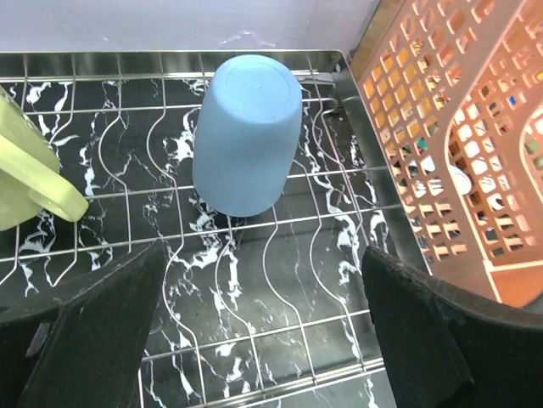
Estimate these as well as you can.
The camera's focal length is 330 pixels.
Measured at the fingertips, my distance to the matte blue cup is 7.5 centimeters.
